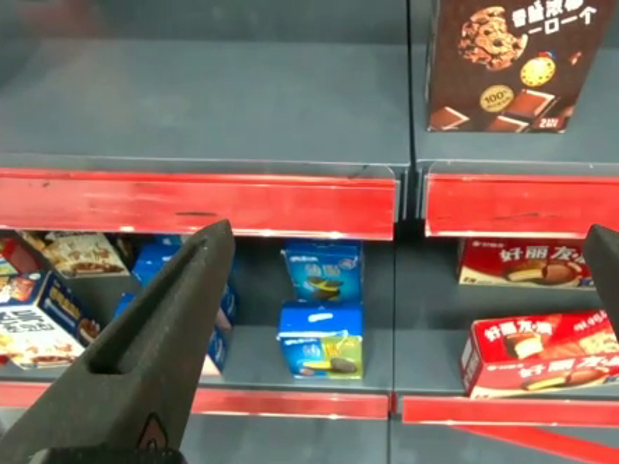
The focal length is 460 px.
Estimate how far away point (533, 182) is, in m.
0.278
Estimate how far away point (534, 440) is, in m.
0.864
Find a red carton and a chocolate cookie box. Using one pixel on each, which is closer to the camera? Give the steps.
Red carton: at (547, 351), depth ~ 52.1 cm
Chocolate cookie box: at (513, 48), depth ~ 25.4 cm
Comparison: 25.4 < 52.1
Closer: chocolate cookie box
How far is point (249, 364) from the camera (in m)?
0.610
